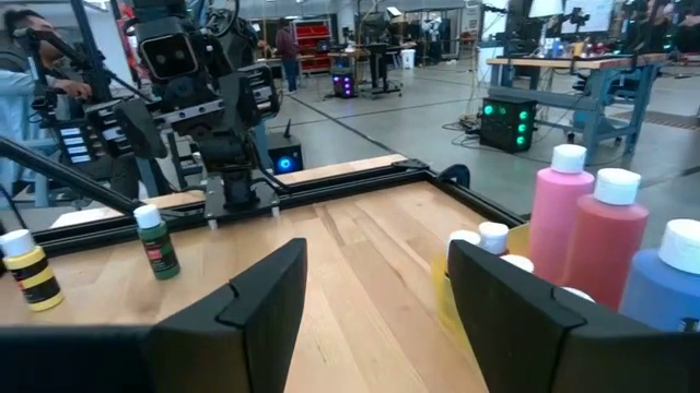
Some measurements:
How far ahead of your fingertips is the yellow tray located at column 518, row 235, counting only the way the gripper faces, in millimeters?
around 267 millimeters

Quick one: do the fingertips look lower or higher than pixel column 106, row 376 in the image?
higher

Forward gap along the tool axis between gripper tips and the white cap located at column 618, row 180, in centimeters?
around 16.8 centimeters

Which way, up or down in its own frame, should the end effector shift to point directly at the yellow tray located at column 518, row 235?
down

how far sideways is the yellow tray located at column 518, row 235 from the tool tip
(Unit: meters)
right: 0.184 meters

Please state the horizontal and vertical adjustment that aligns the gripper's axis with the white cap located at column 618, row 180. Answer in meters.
right: 0.201 meters, down: 0.032 meters

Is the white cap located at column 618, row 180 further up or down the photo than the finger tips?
up

